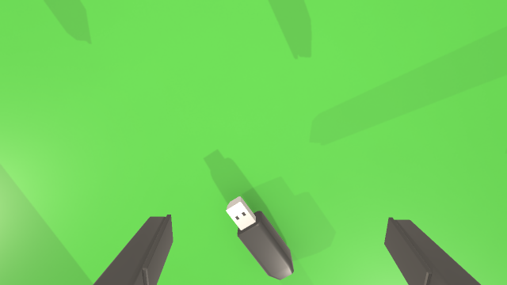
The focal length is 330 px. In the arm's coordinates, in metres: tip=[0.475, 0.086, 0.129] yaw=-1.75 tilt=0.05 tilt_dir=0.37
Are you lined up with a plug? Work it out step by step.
Plug: pixel (261, 240)
Where the gripper would land: (276, 191)
Gap right in the picture ≈ -0.006 m
Gap up in the picture ≈ -0.017 m
Picture right, in the arm's axes = (cos(yaw), sin(yaw)) = (cos(-1.75), sin(-1.75)) = (-0.178, -0.984)
Picture up, in the arm's axes = (-sin(yaw), cos(yaw)) = (0.984, -0.178)
Move = gap right · picture right + gap up · picture up = -0.006 · (-0.178, -0.984) + (-0.017) · (0.984, -0.178) = (-0.016, 0.009) m
Target = tip + move = (0.475, 0.086) + (-0.016, 0.009) = (0.459, 0.095) m
Length of the move = √((-0.016)² + 0.009²) = 0.018 m
Lined up (within 0.02 m)? 0.018 < 0.02, so yes
